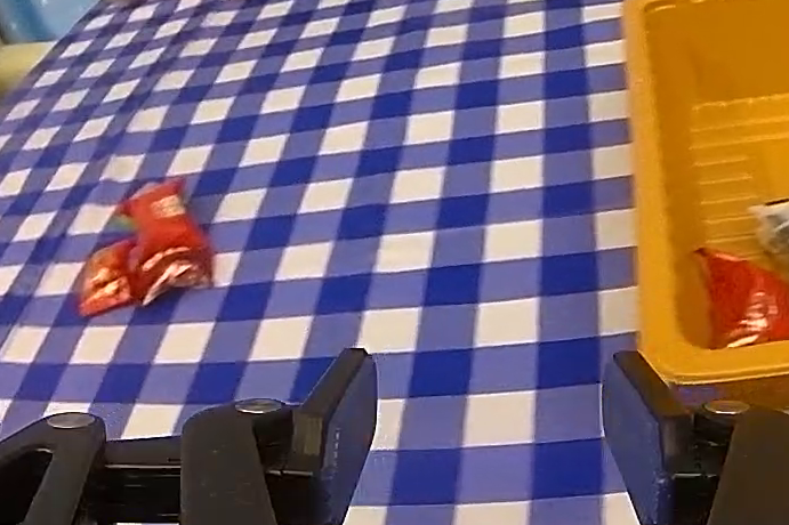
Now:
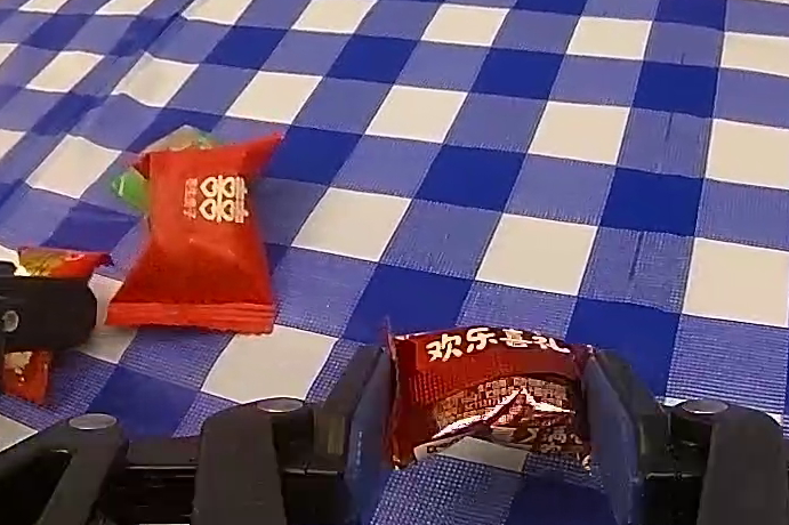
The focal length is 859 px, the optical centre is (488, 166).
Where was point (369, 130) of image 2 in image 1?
[240, 164]
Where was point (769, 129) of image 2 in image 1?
[439, 113]
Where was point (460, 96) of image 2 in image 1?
[284, 137]
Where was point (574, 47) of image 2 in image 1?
[340, 97]
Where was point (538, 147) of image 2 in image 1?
[324, 151]
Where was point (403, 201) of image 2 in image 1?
[263, 190]
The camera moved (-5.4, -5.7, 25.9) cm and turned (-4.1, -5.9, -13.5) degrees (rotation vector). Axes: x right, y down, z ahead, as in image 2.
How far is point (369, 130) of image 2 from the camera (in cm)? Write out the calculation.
Match in image 1: (240, 164)
Lens distortion: small
Without the rotation = (240, 164) rotated by (4.1, 5.9, 13.5) degrees = (346, 57)
Shift in y = 57 - 130 = -73 px
Pixels from centre = 57 - 166 = -109 px
Depth = (focal length * move down - pixels from centre * move ahead) / shift = (859 * (-5.7) - (-109) * 25.9) / (-73) = (-4896.3 - (-2823.1)) / (-73) = -2073.2 / (-73) = 28.4 cm
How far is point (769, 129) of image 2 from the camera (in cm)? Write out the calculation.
Match in image 1: (439, 113)
Lens distortion: too large to triangulate
Depth ≈ 26.5 cm
